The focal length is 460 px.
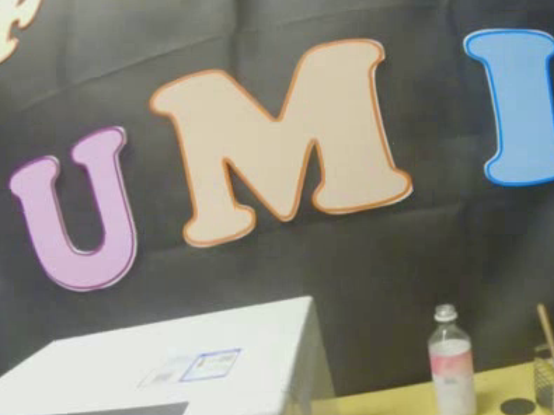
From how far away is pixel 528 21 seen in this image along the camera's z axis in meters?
0.607

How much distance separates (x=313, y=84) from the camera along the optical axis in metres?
0.672

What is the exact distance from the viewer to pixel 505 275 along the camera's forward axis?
65.0 cm

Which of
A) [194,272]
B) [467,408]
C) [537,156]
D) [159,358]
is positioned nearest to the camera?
[159,358]

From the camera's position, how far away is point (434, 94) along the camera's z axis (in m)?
0.644

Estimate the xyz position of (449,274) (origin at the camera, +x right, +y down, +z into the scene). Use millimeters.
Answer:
(270, 114, 664)

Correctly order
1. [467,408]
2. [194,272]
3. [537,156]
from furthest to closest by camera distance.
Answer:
1. [194,272]
2. [537,156]
3. [467,408]

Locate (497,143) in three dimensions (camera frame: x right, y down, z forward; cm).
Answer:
(32.5, -12.8, 63.4)

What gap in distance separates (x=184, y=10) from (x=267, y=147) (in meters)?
0.343

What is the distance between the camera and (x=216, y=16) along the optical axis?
0.704 metres

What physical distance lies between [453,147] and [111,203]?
565 millimetres

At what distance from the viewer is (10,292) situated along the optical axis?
0.823 m

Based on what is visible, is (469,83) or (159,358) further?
(469,83)

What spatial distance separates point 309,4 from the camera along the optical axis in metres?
0.670

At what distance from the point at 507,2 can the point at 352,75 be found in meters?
0.299

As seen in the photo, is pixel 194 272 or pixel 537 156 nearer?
pixel 537 156

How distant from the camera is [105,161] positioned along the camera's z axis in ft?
2.465

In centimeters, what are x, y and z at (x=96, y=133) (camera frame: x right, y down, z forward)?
(-32.5, -16.5, 75.3)

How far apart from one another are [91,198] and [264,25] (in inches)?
16.83

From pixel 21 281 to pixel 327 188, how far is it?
64.4 cm

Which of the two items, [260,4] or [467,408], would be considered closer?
[467,408]

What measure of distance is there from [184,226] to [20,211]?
0.380m

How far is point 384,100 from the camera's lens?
2.151ft
